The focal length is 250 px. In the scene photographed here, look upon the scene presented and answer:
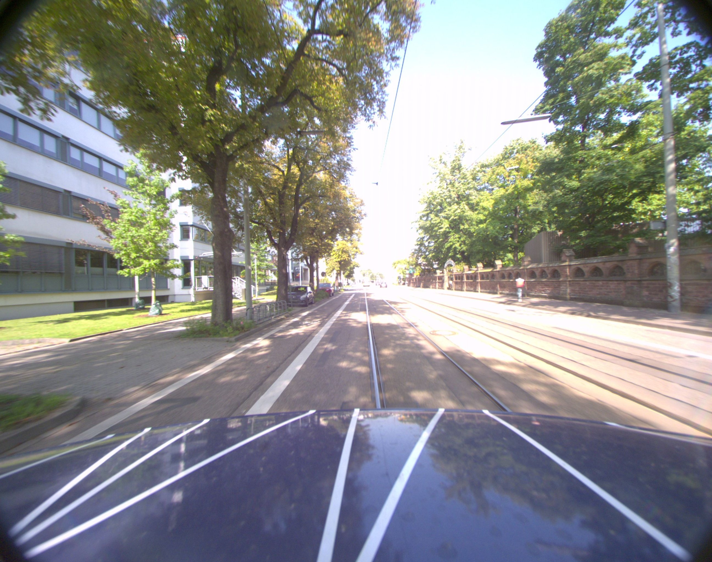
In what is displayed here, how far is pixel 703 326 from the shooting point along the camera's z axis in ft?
23.5

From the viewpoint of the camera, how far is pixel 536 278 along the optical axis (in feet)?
53.3

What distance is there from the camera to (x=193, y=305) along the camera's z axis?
63.5ft

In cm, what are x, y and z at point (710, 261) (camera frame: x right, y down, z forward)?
(1138, -72, 806)

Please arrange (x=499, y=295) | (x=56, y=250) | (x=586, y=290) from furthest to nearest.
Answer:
(x=499, y=295)
(x=56, y=250)
(x=586, y=290)

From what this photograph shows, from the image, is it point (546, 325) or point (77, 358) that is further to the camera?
point (546, 325)

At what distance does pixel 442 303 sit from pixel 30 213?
75.2 feet

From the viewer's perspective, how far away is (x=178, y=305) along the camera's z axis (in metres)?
19.4

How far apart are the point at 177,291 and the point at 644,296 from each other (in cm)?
3001

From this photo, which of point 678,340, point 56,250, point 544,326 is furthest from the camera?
point 56,250

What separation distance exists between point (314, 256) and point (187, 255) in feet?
36.5

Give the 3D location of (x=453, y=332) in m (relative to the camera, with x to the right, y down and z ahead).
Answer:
(2.90, 1.47, 7.58)

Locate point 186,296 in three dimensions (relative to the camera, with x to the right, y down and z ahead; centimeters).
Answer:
(-1519, 116, 2222)

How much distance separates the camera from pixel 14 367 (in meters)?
5.58

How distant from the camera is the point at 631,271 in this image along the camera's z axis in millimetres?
10376

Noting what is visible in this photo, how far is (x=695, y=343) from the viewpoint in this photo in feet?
19.2

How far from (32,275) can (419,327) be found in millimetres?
21571

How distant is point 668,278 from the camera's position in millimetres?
8875

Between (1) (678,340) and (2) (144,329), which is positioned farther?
(2) (144,329)

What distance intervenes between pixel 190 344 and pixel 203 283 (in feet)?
56.7

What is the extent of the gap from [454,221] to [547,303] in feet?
73.4

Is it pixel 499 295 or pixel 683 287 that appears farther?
pixel 499 295

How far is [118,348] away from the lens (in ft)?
23.3
